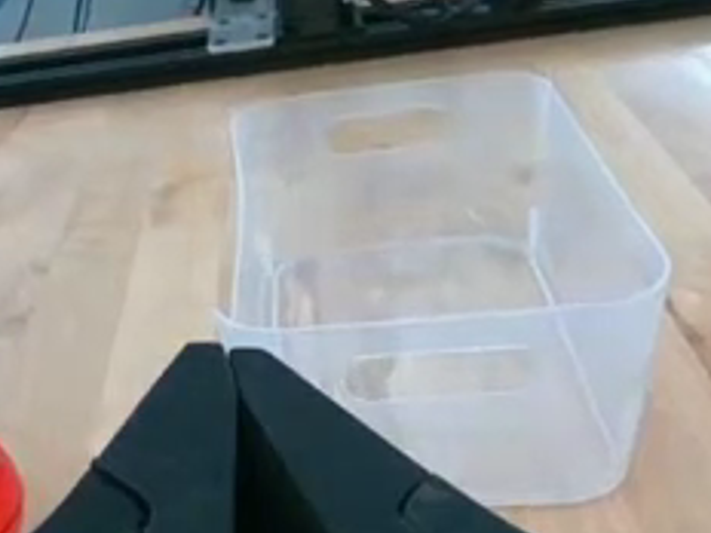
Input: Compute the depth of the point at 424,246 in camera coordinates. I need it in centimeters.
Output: About 50.0 cm.
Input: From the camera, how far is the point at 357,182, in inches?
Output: About 19.1 in.
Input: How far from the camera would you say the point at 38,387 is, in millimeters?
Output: About 421 mm.
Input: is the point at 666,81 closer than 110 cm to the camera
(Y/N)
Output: Y.
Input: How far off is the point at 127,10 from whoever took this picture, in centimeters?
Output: About 300.9 cm.
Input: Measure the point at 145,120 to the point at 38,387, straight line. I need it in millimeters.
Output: About 302 mm.
